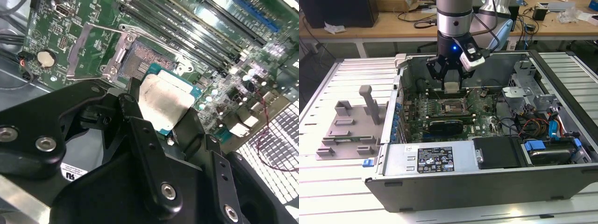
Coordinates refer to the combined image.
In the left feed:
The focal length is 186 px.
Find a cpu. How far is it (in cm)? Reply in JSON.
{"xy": [164, 103], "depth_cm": 14.8}
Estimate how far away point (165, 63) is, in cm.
22.9
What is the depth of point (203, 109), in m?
0.268
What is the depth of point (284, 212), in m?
0.085
